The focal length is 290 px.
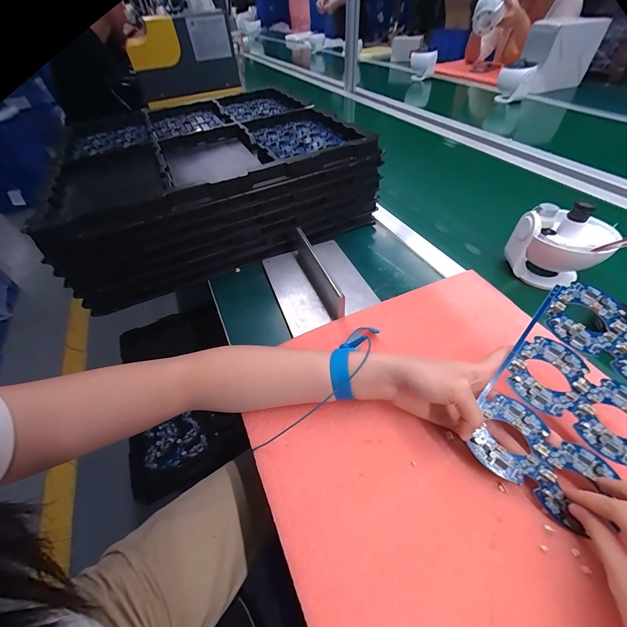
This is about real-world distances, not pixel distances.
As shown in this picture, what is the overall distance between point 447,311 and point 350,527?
0.280 m

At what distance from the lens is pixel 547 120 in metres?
1.247

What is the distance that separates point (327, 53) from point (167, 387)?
8.655 ft

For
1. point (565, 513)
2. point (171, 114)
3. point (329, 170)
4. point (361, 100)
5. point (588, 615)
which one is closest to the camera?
point (588, 615)

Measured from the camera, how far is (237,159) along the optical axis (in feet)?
1.721

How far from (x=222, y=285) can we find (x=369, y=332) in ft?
0.886

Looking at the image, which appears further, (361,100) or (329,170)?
(361,100)

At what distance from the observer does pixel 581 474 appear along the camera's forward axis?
25.1cm

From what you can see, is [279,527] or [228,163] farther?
[228,163]

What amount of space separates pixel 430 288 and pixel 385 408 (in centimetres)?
19.7

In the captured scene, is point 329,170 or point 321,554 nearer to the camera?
point 321,554

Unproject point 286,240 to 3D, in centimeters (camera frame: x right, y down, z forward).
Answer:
(-4.9, -13.1, 52.0)

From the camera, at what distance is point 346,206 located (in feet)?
1.749

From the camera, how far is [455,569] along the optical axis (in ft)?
0.756

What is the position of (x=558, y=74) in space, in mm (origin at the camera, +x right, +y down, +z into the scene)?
(926, -905, 1095)

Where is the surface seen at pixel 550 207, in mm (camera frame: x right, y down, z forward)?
(342, -153, 418)

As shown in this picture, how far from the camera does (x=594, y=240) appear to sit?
1.305 ft

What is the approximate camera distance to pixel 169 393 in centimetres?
28.7

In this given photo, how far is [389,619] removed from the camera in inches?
8.47

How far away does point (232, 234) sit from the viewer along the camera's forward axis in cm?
47.1

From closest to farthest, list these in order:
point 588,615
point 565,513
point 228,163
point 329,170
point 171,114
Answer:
point 588,615
point 565,513
point 329,170
point 228,163
point 171,114

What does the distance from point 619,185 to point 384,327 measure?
27.21 inches

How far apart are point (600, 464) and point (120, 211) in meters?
0.584
